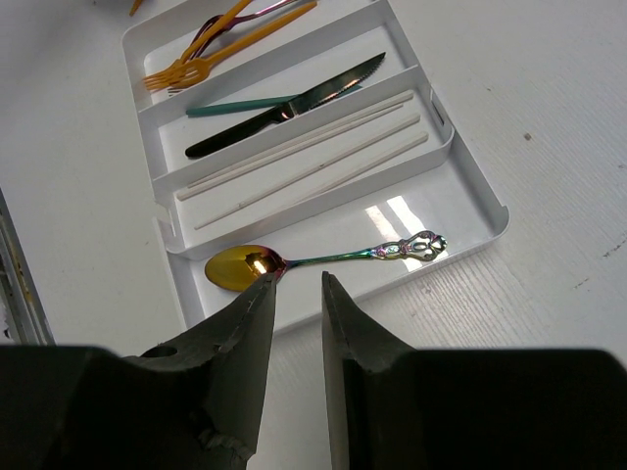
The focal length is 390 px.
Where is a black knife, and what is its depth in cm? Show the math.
Pixel: (334, 87)
Edges: (189, 158), (379, 65)
Size in pixels = sqrt((379 - 189)**2 + (158 - 65)**2) = 212 px
Actual size ~ 20.7 cm
Distance from the camera = focal length * actual size / size in pixels = 390 * 20.7 / 212 = 38.1 cm
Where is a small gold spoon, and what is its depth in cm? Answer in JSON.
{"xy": [236, 266], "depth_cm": 32.6}
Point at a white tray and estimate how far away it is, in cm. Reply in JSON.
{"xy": [434, 188], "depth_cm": 33.1}
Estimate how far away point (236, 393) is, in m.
0.08
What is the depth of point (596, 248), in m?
0.29
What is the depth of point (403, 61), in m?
0.36
